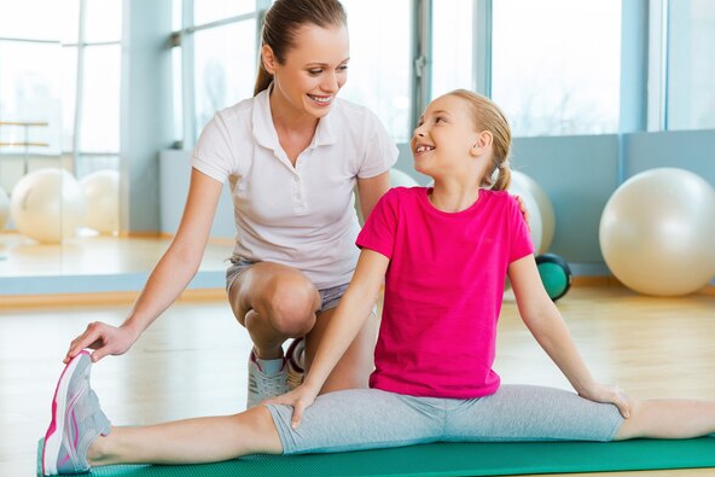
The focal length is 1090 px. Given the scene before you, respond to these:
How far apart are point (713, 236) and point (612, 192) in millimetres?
1012

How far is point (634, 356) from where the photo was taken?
3.45 m

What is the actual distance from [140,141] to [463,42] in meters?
2.08

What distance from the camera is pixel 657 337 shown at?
3.93 metres

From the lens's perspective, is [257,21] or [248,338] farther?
[257,21]

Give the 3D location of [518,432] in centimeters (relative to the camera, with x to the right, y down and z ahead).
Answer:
(31, 38, 212)

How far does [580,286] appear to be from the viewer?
5.91 m

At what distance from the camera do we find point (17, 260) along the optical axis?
5058 mm

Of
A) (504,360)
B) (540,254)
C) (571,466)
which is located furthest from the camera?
(540,254)

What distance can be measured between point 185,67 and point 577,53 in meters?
2.23

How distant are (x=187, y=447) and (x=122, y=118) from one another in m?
3.85

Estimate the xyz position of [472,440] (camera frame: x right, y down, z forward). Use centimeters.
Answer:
(23, 39, 214)

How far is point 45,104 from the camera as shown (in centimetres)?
509

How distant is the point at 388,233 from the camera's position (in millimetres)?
2102

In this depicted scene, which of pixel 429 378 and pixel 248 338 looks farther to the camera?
pixel 248 338

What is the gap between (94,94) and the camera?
538 centimetres

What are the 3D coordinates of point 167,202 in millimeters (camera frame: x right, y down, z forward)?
(-978, -186, 5620)

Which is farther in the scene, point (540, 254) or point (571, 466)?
point (540, 254)

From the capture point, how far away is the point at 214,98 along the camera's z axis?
581 cm

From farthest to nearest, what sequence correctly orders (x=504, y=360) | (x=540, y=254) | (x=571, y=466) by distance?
1. (x=540, y=254)
2. (x=504, y=360)
3. (x=571, y=466)

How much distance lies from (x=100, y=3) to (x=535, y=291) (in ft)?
12.3

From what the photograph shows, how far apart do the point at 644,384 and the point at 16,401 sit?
1623 mm

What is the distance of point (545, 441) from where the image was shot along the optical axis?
214 centimetres
